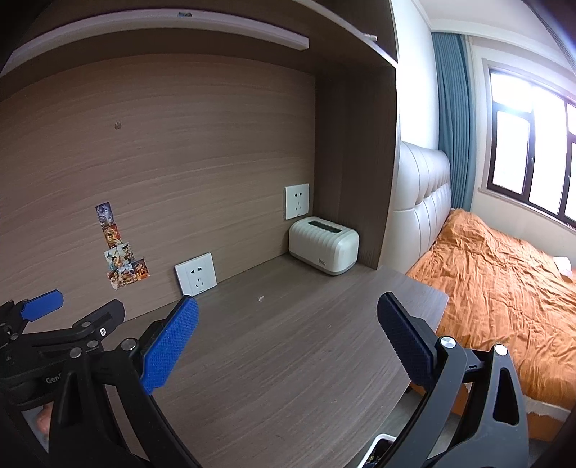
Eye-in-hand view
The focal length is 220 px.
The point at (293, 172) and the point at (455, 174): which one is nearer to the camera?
the point at (293, 172)
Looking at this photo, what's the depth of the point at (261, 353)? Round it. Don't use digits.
thirty-two centimetres
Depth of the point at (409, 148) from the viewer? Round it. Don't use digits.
seventy-six centimetres
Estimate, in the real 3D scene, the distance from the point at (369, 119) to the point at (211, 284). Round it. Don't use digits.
fifty-one centimetres
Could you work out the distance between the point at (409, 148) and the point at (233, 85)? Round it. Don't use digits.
seventy-three centimetres
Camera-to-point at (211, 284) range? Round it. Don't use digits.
forty-seven centimetres
